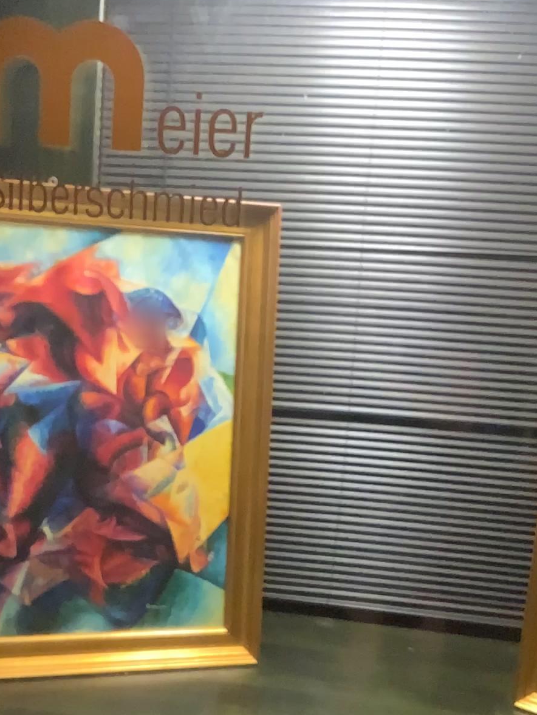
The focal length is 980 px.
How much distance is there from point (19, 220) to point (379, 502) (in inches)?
33.4

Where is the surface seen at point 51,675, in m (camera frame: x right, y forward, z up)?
(-0.34, 1.52, -0.50)

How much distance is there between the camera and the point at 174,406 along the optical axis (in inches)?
64.7

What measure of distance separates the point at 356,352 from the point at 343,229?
0.54 ft

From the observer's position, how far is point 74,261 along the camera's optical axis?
185cm

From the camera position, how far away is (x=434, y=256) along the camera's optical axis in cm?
132

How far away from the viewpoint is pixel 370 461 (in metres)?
1.80

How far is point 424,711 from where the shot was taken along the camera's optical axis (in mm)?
1743

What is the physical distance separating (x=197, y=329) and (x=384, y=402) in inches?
21.9

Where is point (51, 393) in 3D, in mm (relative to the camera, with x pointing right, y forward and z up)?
(-374, 1687, -61)

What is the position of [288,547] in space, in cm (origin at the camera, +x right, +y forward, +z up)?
(4, 181, -35)

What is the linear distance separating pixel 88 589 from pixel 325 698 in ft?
1.59

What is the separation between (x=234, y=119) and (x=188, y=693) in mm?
1008

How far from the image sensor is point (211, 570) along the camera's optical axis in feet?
5.63

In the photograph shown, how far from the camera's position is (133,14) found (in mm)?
2056

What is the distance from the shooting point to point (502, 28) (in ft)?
6.81

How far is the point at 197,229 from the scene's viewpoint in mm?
1338
